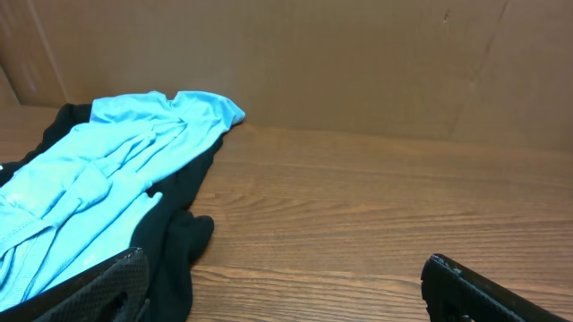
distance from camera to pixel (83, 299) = 6.6cm
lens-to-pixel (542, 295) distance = 29.8cm
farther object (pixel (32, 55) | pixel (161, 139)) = Pixel (32, 55)
